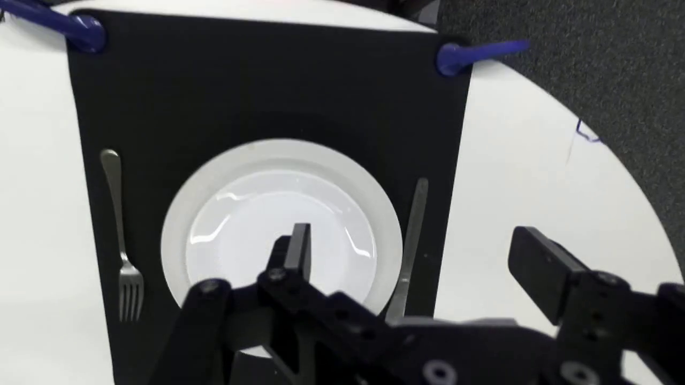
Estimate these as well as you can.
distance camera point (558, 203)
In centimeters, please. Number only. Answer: 40.4
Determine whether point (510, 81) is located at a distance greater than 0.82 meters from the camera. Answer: No.
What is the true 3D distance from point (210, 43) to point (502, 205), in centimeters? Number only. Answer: 34.0
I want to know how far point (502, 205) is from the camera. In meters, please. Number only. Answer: 0.399
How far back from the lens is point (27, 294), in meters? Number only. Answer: 0.396
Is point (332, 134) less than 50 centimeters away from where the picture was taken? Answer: Yes.
